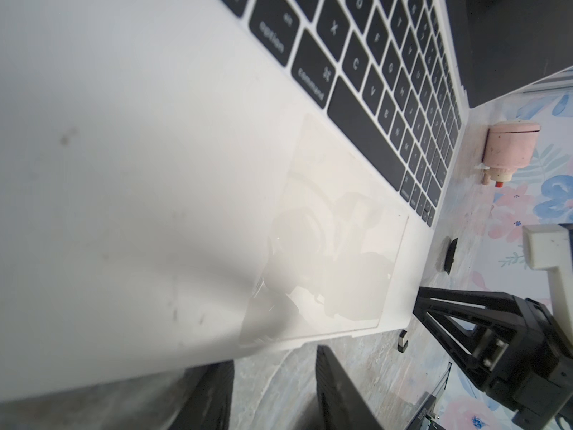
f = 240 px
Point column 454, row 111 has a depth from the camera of 229 mm.
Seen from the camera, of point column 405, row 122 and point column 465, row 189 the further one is point column 465, row 189.
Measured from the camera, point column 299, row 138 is 93 mm away.
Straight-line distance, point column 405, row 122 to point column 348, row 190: 71 mm.
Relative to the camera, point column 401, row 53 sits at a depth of 137 mm.
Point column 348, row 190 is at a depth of 125 mm.
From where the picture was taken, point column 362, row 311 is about 169 mm away.
